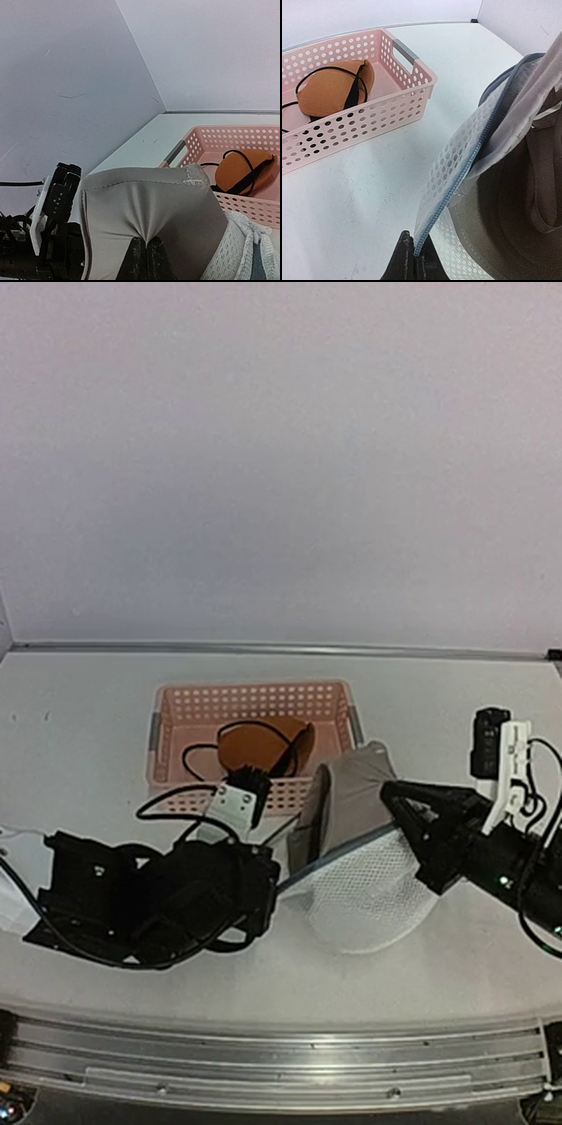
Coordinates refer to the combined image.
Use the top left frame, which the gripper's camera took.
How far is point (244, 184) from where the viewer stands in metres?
0.361

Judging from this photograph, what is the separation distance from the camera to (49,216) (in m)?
0.175

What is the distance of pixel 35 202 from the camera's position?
674mm

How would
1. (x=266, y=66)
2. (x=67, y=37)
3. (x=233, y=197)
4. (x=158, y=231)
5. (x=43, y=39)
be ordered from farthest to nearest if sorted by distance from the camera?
1. (x=67, y=37)
2. (x=43, y=39)
3. (x=266, y=66)
4. (x=233, y=197)
5. (x=158, y=231)

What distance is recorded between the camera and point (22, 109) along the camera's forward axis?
0.634 m

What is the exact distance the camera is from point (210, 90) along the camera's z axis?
2.517 ft

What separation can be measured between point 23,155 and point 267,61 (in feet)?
2.722

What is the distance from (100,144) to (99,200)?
73.2 cm

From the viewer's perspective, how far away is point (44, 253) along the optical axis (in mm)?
175

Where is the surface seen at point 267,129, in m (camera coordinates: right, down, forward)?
(0.277, -0.021, 0.414)

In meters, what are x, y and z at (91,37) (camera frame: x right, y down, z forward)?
(-0.194, -0.402, 0.767)

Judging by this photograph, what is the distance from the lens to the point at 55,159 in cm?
71.7

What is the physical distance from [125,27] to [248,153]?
0.762 metres

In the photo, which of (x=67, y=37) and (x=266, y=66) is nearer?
(x=266, y=66)

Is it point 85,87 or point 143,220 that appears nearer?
point 143,220

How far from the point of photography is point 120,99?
2.860 ft

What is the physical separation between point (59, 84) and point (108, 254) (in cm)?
70.8
